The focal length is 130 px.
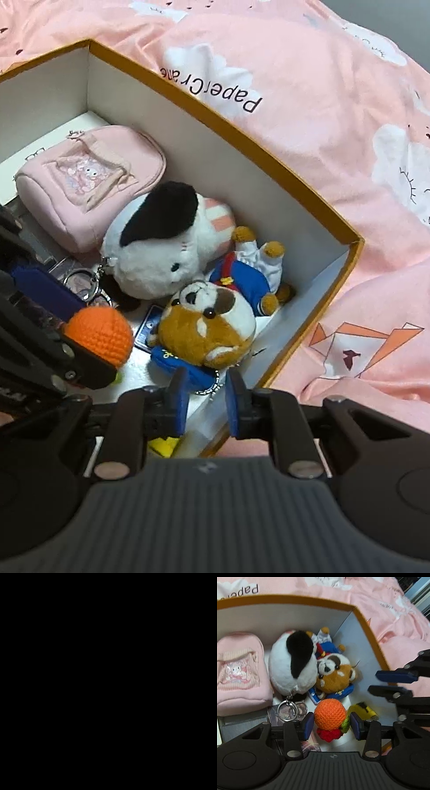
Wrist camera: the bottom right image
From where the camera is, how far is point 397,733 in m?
0.07

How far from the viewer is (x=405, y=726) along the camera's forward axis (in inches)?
3.13

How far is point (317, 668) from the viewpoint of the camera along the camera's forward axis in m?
0.20

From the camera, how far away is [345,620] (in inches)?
8.80

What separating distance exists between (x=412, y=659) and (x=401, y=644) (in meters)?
0.04

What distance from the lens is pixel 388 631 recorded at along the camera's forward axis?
293mm

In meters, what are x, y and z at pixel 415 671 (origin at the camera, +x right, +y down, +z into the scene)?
(0.105, -0.014, 0.126)

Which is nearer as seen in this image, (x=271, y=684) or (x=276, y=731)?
(x=276, y=731)

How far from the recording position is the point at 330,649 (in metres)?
0.22

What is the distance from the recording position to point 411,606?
633mm

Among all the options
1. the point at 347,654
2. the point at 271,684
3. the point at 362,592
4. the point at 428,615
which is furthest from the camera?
the point at 428,615

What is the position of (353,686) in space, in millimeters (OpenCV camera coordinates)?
(49, 5, 216)

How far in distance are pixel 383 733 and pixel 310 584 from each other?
42.0 cm

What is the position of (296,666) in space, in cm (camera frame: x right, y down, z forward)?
(-3.1, -1.9, 15.2)

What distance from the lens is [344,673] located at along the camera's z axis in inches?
7.98

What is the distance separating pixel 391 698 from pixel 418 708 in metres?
0.03

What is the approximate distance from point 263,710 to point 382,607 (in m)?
0.41

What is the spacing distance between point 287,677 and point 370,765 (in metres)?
0.13

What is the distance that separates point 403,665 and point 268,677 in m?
0.23

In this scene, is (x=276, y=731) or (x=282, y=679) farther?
(x=282, y=679)

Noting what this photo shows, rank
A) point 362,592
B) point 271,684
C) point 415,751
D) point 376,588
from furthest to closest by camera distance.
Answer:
point 376,588
point 362,592
point 271,684
point 415,751

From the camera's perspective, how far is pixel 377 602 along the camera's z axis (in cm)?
34.3

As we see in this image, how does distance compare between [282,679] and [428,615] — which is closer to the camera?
[282,679]
